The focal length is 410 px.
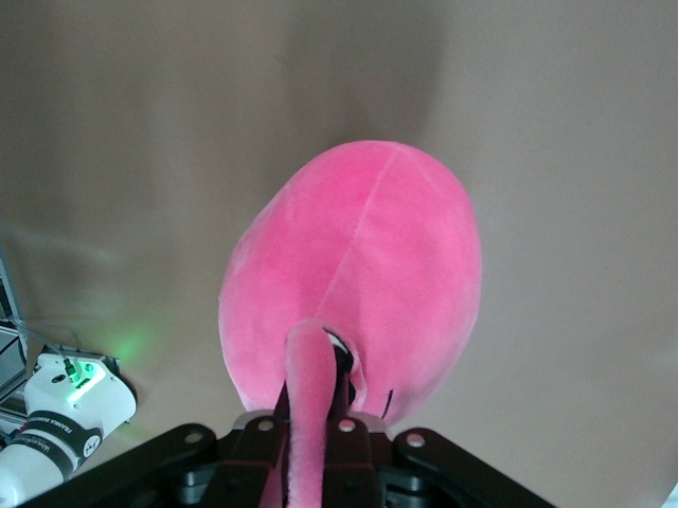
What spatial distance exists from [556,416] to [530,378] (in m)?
0.084

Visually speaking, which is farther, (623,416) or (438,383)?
(623,416)

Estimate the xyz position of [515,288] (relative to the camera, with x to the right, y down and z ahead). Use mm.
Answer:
(225, 39, 532)

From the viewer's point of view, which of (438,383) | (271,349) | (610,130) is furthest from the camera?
(610,130)

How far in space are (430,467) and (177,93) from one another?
0.533 m

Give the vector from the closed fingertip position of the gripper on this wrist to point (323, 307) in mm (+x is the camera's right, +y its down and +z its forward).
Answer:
(3, -42, 5)

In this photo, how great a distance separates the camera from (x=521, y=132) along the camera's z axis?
444 millimetres

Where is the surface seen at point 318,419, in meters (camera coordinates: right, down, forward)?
(-0.007, 0.049, 0.126)

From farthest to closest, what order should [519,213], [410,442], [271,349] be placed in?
[519,213]
[271,349]
[410,442]

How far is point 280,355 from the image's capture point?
166 mm

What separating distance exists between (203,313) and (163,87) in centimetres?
34.9

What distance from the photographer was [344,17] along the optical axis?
0.429 metres

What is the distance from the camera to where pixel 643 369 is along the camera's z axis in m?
0.546

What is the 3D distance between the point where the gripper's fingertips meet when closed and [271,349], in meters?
0.031

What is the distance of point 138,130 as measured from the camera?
546 millimetres

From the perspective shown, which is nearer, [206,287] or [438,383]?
[438,383]

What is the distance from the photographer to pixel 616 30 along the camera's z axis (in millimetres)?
384

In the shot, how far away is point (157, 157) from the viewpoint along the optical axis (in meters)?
0.558

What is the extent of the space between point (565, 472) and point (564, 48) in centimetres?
63.4

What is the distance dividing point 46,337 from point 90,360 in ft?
0.354

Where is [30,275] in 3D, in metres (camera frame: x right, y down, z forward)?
(-0.561, 0.031, 0.731)

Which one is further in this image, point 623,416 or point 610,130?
point 623,416

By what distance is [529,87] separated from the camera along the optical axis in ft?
1.383

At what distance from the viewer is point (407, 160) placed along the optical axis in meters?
0.216

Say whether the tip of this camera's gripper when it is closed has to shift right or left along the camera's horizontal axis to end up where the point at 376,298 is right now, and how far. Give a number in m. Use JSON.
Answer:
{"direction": "right", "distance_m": 0.025}

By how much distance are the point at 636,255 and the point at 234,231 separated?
0.512 m

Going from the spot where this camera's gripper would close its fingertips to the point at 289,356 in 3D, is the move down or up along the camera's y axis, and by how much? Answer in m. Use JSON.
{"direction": "up", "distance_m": 0.028}
